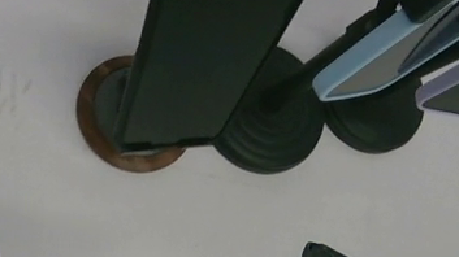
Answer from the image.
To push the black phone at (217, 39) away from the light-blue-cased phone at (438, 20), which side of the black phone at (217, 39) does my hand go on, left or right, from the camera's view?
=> right
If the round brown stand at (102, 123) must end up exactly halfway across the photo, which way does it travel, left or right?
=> right
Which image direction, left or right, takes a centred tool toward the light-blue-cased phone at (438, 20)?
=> right
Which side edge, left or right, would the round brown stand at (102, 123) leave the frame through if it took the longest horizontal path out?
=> right
